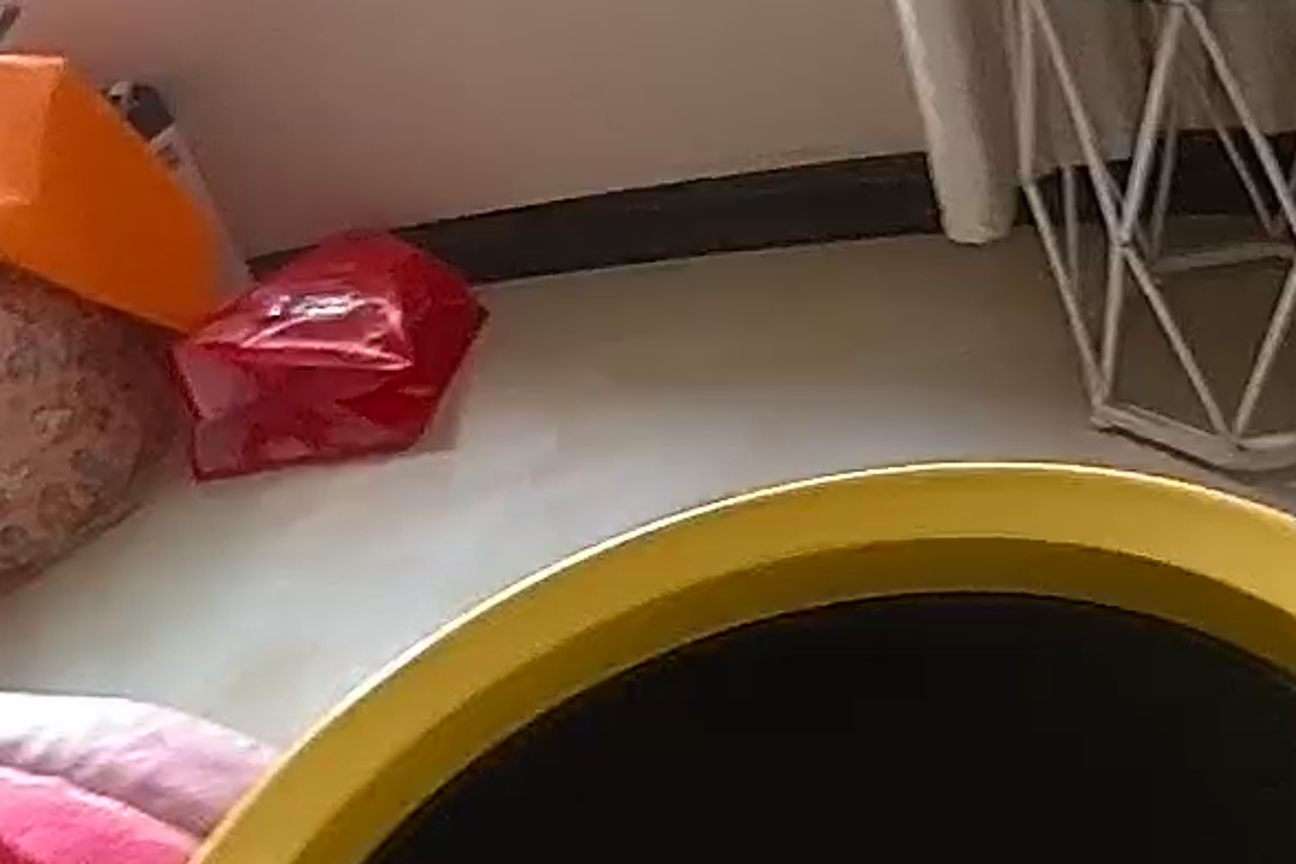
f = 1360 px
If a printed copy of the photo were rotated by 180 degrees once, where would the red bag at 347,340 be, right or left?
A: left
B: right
B
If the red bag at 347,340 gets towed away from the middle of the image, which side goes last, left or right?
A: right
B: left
A
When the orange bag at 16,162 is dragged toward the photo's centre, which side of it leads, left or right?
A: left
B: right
B
